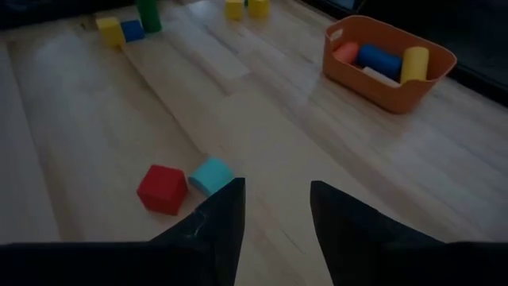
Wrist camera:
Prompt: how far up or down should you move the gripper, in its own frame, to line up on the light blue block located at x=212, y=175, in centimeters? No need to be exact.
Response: Down 5 cm

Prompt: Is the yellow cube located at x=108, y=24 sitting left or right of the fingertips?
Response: Left

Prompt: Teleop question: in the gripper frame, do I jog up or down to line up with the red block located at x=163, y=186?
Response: Down

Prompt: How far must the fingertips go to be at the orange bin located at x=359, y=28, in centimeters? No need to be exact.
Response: 37 cm

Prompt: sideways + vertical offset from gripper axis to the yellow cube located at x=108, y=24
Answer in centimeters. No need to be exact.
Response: Left 24 cm, up 9 cm

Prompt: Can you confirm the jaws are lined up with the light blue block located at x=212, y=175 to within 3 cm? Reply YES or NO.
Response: NO

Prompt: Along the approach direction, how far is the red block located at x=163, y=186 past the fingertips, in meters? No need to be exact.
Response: 0.09 m

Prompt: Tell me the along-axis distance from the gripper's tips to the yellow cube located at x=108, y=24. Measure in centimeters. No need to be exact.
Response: 33 cm

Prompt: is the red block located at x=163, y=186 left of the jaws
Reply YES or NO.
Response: YES

